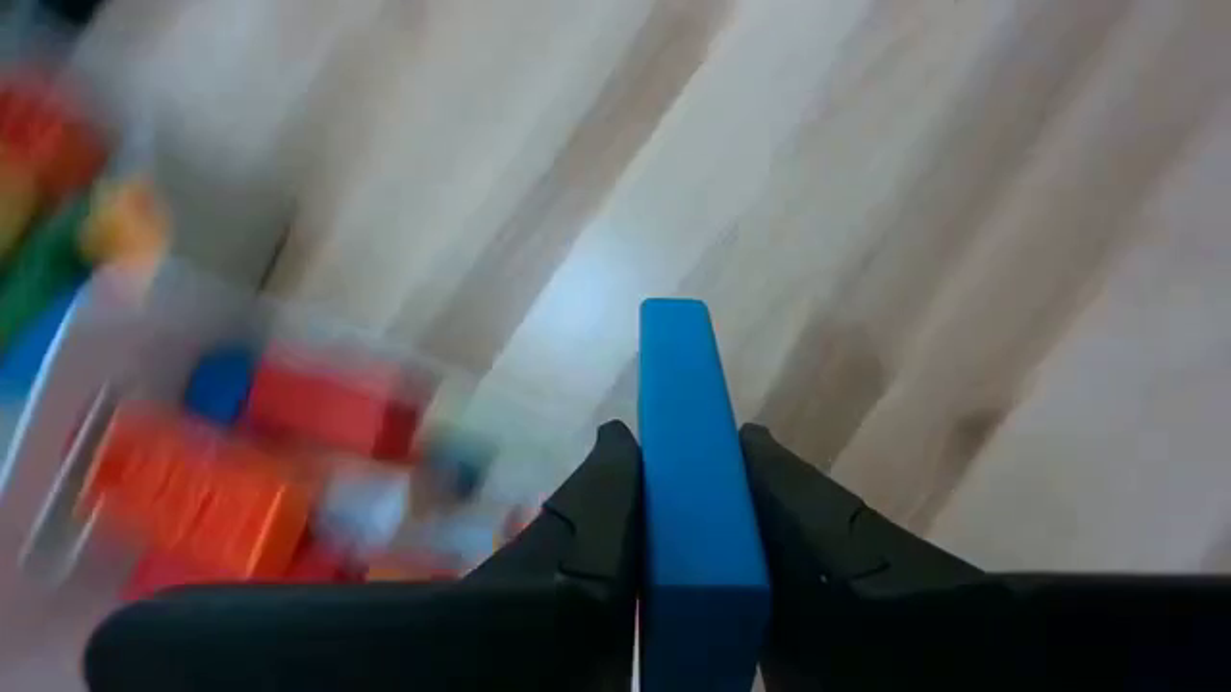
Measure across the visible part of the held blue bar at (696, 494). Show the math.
Real size: about 1.4 cm
Edge pixels: (645, 494), (751, 494)
Size in the image = 751 - 645 = 106 px
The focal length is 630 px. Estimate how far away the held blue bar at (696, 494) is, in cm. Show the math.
Distance from the camera = focal length * real size / size in the image = 630 * 1.4 / 106 = 8.3 cm
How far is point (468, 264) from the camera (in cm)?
25.0
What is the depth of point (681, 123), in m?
0.25
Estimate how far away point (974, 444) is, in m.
0.24
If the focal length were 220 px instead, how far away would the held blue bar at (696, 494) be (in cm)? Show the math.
Distance from the camera = focal length * real size / size in the image = 220 * 1.4 / 106 = 2.9 cm
